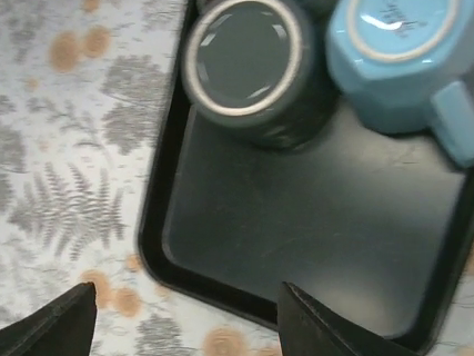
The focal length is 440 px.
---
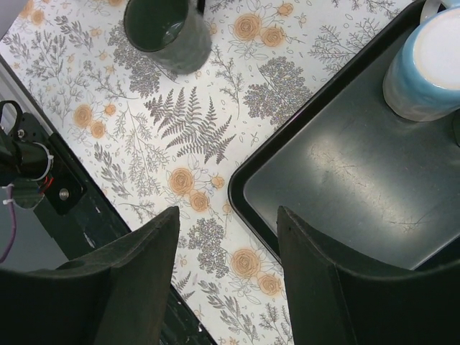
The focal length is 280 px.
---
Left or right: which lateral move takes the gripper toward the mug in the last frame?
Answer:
Right.
